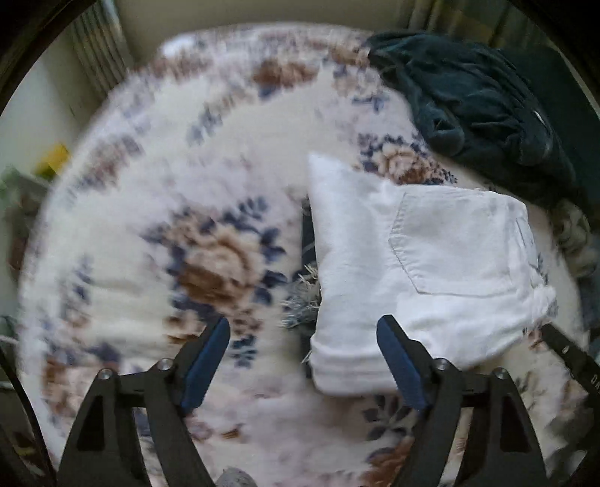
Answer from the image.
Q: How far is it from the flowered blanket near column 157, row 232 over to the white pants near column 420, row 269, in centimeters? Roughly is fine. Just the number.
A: 34
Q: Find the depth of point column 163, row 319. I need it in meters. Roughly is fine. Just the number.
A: 0.25
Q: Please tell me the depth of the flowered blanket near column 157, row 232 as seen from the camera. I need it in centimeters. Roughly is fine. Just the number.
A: 28
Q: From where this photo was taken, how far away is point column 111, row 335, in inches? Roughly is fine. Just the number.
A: 9
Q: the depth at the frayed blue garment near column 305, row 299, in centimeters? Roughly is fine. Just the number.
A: 26
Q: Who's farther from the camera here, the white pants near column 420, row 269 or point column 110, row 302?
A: point column 110, row 302
